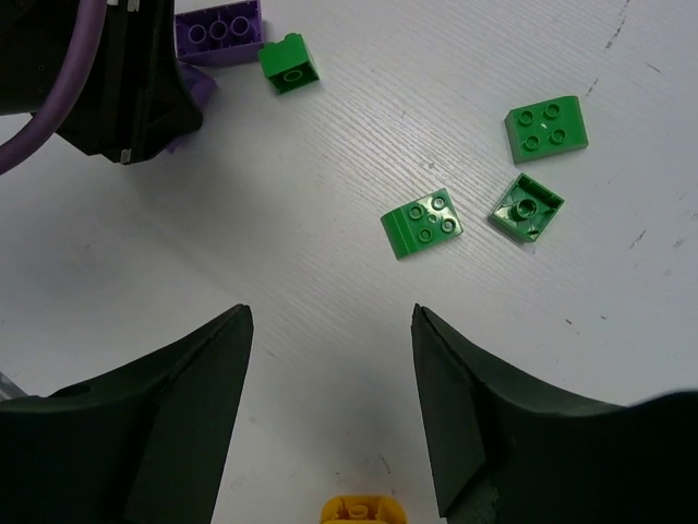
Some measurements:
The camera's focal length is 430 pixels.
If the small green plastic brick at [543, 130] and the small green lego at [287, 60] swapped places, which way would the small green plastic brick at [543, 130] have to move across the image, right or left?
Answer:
left
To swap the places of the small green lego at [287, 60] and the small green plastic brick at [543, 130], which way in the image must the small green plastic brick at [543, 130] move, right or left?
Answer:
left
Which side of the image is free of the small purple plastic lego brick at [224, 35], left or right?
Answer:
right
